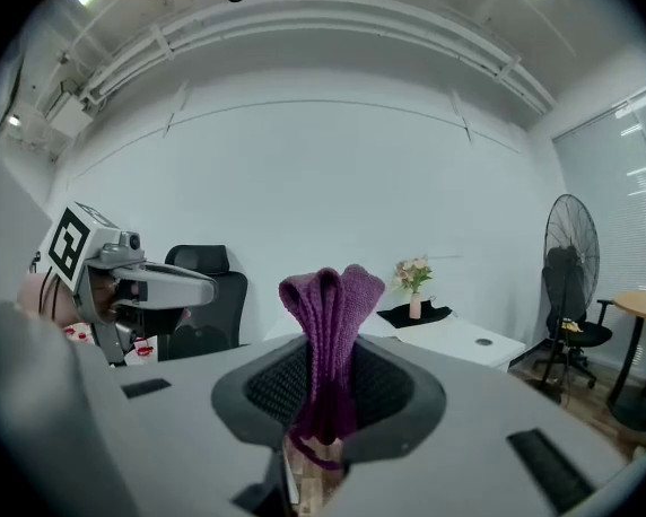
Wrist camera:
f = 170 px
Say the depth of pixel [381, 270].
The camera is 0.92m from pixel [381, 270].
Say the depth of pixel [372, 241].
The camera is 0.93m from pixel [372, 241].
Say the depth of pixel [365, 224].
The camera is 0.93m from pixel [365, 224].
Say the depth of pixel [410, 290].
The camera is 0.92m from pixel [410, 290].
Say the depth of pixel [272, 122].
The camera is 0.93m from pixel [272, 122].
